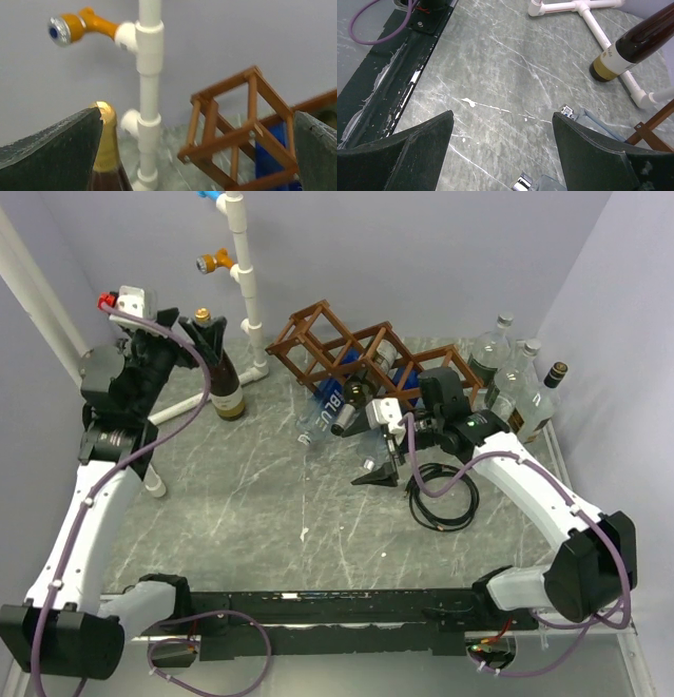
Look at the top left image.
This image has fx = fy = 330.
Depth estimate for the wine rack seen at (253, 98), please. 45.0 centimeters
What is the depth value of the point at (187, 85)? 66.2 centimeters
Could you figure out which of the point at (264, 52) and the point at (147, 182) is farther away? the point at (264, 52)
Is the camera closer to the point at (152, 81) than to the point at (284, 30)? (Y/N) Y
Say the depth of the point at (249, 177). 62.4 centimeters
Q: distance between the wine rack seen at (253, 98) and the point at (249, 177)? 23.4 centimeters
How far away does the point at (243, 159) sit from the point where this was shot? 65.6 centimeters
